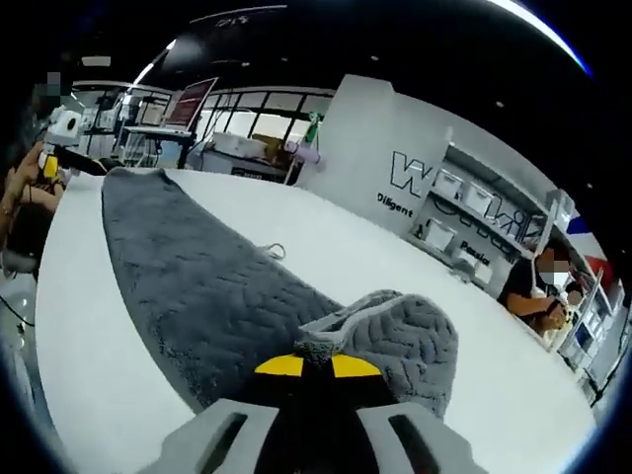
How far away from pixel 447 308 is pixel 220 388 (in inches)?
16.69

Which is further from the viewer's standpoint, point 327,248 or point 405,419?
point 327,248

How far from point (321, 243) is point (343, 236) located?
138 millimetres

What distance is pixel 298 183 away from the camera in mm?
2769

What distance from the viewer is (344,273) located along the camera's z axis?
1.057 feet

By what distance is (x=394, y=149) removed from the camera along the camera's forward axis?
2360 millimetres

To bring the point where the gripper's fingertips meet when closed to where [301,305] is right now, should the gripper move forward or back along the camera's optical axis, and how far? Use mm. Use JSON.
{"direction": "forward", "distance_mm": 66}

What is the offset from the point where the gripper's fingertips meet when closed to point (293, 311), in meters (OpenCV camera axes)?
(-0.032, -0.004, 0.054)

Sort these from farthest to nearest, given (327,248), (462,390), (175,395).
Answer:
(327,248), (462,390), (175,395)

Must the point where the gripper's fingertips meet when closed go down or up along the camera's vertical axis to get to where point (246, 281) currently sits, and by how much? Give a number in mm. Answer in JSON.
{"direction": "up", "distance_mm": 29}

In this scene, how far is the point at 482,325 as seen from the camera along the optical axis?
0.35 meters

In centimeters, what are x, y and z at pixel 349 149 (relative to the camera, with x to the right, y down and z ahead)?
(42.6, -138.4, 248.5)

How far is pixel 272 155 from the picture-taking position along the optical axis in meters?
2.55

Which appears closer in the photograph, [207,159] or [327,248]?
[327,248]

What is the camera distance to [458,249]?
194.9 centimetres

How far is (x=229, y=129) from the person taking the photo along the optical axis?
13.087 feet

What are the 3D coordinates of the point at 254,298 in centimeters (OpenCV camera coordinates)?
(-5.5, 3.9, 17.4)

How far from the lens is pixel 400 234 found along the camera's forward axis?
2.53 metres

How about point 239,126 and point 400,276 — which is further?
point 239,126

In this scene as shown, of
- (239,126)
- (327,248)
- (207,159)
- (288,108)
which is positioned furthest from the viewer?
(239,126)

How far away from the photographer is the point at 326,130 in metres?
2.48

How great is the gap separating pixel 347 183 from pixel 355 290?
100.36 inches

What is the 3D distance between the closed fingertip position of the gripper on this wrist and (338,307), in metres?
0.09

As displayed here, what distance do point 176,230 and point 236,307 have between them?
14.5 centimetres

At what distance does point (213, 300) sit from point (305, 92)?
169.34 inches

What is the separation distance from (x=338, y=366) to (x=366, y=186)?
2.74 m

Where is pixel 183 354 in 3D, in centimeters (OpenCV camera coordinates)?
(-8.1, 6.1, 9.7)
